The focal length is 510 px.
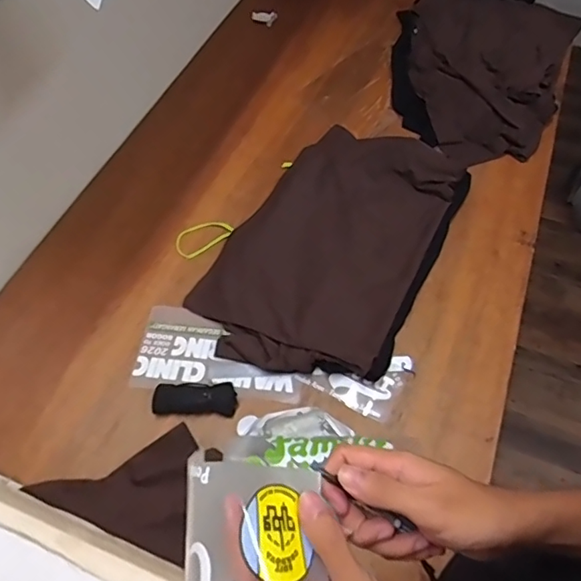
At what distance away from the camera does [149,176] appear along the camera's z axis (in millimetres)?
1112

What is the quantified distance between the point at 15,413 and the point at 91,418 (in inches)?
4.98

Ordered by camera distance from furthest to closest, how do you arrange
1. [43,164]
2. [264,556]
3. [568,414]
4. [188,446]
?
[568,414] > [43,164] > [188,446] > [264,556]

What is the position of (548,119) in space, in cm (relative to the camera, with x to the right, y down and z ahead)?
(57.3, -38.0, 106.6)

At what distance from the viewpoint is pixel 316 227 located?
975mm

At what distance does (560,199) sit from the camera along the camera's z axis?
1935 mm

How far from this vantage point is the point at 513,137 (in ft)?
3.363

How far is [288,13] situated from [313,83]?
11.78 inches

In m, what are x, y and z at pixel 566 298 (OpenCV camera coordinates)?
(0.990, 0.029, 1.752)

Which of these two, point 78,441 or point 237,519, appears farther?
point 78,441

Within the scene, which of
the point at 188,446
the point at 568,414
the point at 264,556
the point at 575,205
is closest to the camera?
the point at 264,556

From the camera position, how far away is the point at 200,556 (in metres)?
0.307

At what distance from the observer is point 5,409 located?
2.861 feet

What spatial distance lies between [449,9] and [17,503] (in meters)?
1.316

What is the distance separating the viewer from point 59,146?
107.6 cm

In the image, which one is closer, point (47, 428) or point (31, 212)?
point (47, 428)

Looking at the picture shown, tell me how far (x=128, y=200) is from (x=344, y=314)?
0.540 meters

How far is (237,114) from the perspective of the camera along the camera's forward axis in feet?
3.846

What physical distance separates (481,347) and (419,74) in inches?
25.54

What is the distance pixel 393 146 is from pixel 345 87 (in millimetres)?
267

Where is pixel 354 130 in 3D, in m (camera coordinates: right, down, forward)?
(0.141, -0.353, 1.094)

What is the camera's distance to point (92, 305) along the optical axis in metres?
0.972

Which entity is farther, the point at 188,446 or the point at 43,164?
the point at 43,164
